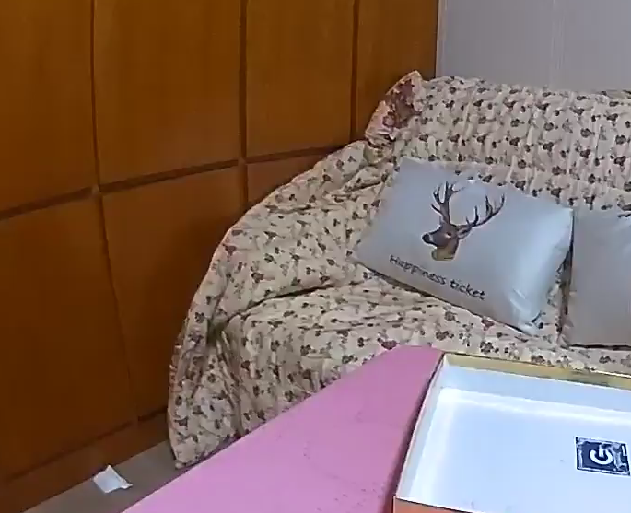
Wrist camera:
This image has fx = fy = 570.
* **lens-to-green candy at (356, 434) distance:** not found
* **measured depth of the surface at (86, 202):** 1.1 m
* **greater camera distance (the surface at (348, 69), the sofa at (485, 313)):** the surface at (348, 69)
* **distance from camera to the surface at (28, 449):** 1.1 m
